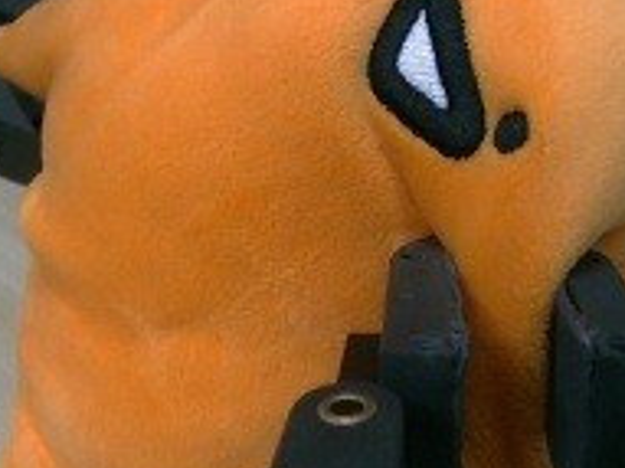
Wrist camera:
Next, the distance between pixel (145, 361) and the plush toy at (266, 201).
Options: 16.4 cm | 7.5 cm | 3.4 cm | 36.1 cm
3.4 cm
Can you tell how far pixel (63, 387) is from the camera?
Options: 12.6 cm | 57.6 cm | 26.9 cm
12.6 cm
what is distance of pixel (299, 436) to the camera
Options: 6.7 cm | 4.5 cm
6.7 cm
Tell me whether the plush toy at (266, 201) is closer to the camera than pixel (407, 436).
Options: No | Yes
No
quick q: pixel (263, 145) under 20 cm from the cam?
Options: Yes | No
Yes
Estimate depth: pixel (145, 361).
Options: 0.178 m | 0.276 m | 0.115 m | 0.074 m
0.115 m
